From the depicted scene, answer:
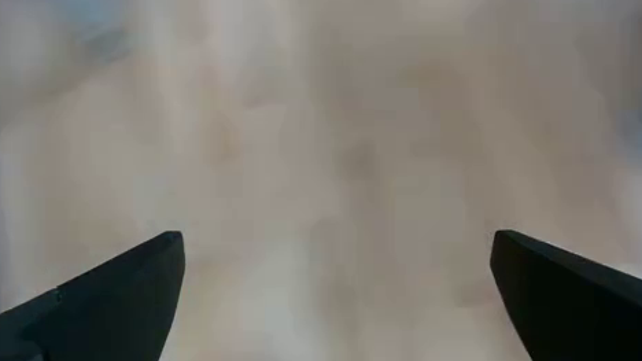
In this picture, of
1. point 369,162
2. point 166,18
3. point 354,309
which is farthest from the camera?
point 166,18

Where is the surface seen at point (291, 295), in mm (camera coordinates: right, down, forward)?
(-27, 106, 410)

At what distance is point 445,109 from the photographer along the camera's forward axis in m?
0.450

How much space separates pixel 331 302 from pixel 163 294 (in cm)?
33.0

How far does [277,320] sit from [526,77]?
0.342 metres

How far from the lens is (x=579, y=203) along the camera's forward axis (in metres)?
0.426

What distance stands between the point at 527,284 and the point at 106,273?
0.084 m

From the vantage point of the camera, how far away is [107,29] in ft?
1.425

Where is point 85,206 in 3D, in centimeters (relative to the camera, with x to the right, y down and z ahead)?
(-23.2, 2.6, 43.1)

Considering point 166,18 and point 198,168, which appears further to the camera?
point 166,18

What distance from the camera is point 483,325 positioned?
40.1 cm

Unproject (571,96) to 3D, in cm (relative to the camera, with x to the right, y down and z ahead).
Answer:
(25.0, -8.4, 45.1)

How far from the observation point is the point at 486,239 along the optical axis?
16.50 inches

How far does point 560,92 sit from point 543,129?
4.4 centimetres

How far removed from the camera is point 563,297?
3.33 inches

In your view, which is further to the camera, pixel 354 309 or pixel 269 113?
pixel 269 113

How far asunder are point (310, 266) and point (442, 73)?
236mm

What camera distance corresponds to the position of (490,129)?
17.49 inches

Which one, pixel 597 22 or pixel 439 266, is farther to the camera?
pixel 597 22

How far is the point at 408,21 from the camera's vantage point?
474mm

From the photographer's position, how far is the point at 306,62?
1.527 ft

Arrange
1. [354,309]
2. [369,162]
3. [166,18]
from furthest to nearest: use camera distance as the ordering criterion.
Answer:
[166,18] → [369,162] → [354,309]

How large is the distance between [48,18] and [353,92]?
349mm
